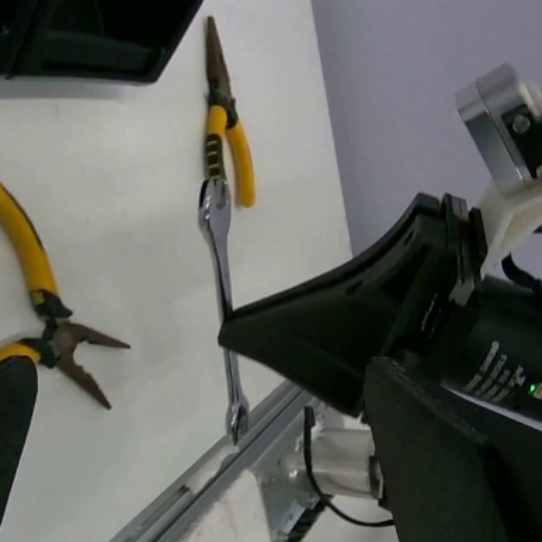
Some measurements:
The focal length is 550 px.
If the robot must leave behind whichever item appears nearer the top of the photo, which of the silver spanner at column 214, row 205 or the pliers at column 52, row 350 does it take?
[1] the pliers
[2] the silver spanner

1

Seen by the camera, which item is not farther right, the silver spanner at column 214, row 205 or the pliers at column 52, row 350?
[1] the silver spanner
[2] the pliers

2

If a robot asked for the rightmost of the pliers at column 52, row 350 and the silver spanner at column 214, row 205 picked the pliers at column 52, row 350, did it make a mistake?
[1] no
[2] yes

2

